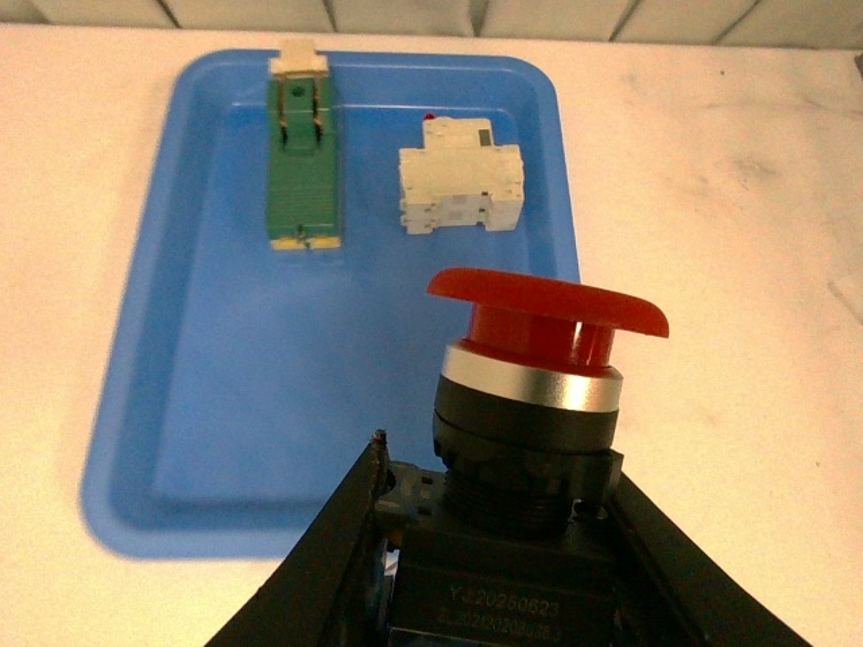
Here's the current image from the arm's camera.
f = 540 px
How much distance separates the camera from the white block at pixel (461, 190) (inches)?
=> 13 in
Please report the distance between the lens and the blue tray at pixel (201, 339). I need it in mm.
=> 323 mm
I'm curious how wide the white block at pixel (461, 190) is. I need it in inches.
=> 3 in
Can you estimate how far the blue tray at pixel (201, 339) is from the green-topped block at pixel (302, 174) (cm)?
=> 12 cm
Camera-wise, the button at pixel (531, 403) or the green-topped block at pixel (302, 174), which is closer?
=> The button
